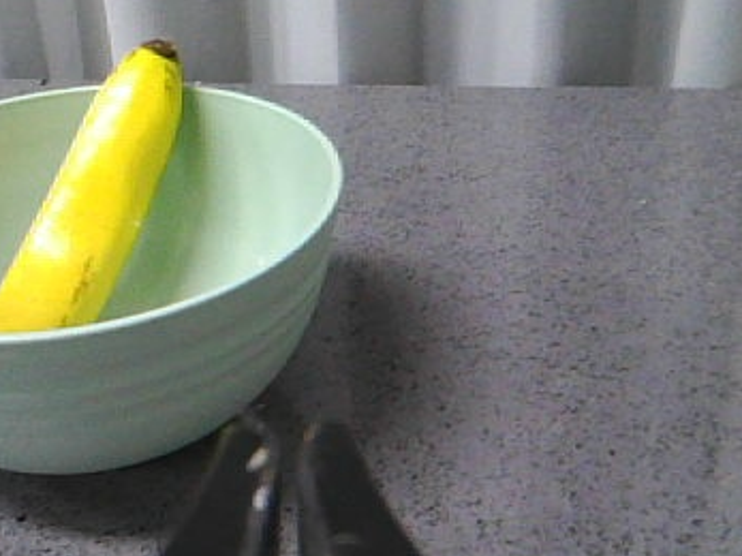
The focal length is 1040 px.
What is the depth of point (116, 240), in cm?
42.6
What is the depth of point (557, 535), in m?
0.34
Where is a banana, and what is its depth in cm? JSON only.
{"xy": [63, 274], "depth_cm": 40.9}
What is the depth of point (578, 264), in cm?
49.2
